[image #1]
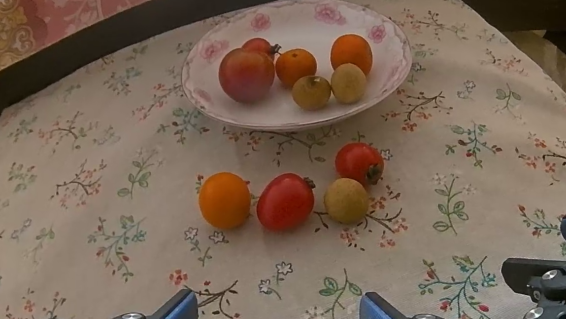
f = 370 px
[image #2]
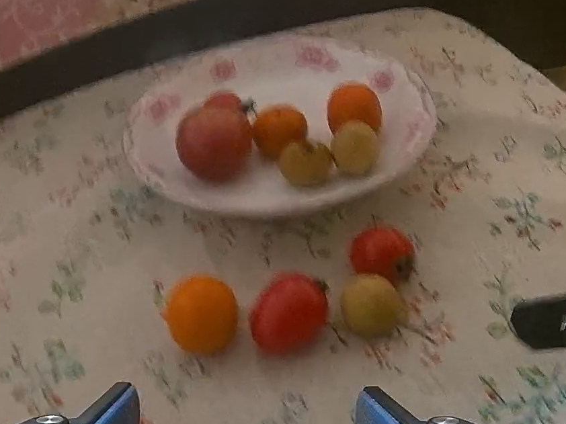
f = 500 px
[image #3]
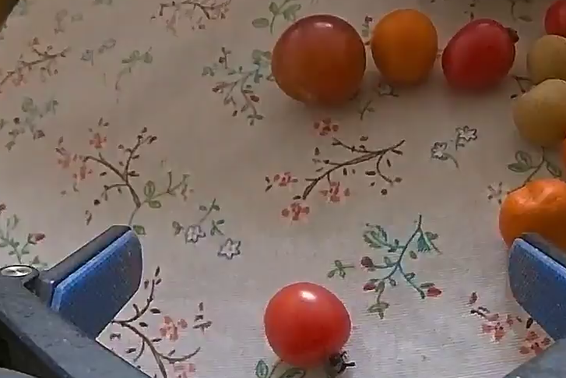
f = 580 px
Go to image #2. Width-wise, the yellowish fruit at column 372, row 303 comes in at 2.7 cm.
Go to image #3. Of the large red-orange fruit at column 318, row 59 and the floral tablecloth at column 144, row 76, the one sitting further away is the floral tablecloth.
